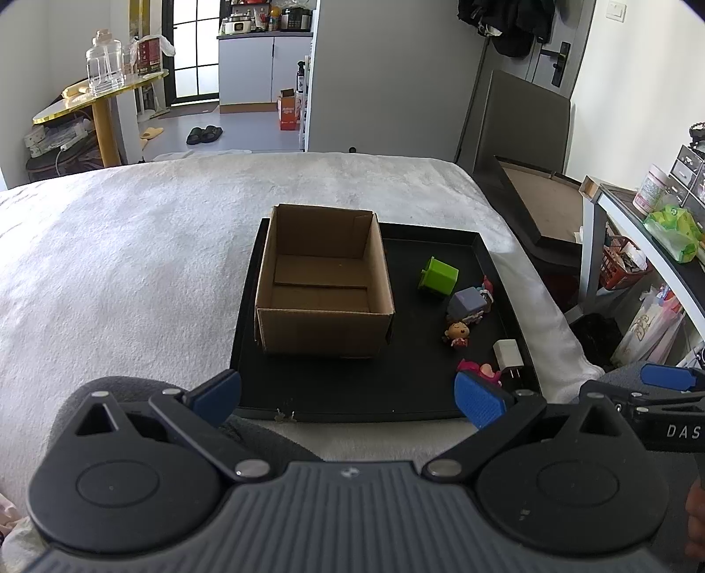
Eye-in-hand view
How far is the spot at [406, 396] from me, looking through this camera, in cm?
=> 38.3 centimetres
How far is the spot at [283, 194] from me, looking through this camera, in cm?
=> 68.5 centimetres
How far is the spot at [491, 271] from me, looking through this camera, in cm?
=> 53.0 centimetres
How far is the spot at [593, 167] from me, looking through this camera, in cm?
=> 82.1 centimetres
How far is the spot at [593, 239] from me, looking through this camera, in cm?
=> 51.6 centimetres
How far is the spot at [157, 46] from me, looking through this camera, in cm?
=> 78.7 centimetres
